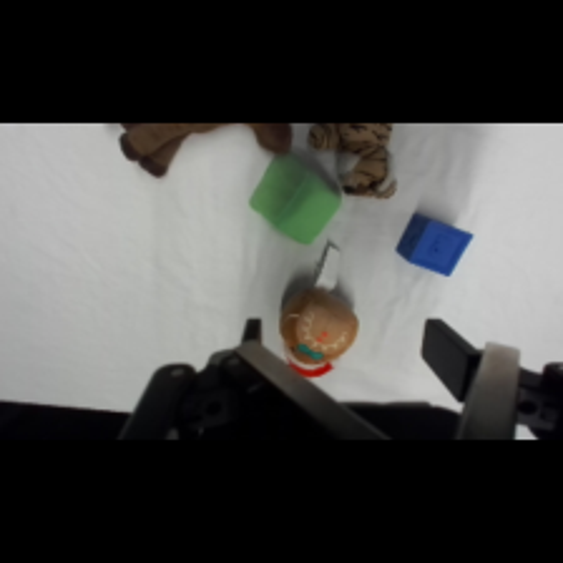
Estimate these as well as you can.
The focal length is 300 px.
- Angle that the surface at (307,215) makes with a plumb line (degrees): 49 deg
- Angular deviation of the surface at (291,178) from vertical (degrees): 52 deg
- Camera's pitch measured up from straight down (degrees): 20 deg
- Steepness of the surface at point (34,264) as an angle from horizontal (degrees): 0 deg
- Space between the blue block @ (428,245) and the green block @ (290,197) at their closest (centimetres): 8.8 cm
